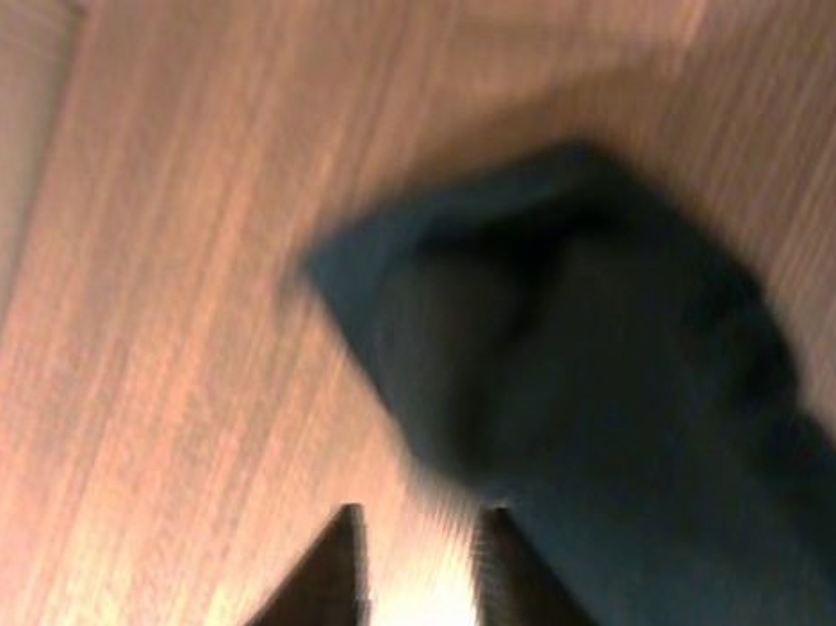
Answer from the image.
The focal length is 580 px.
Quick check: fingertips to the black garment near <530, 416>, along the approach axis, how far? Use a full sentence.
For the fingertips to be even with the black garment near <530, 416>, the arm must advance 10.7 centimetres.
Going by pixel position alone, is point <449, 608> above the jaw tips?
No.
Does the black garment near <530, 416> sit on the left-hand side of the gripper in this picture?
no
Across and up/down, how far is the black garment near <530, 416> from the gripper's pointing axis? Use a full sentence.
The in-plane displacement from the gripper axis to the black garment near <530, 416> amounts to 3.6 centimetres right and 5.0 centimetres down.
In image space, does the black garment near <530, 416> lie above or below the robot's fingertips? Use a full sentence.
In the picture, the black garment near <530, 416> is above the robot's fingertips.
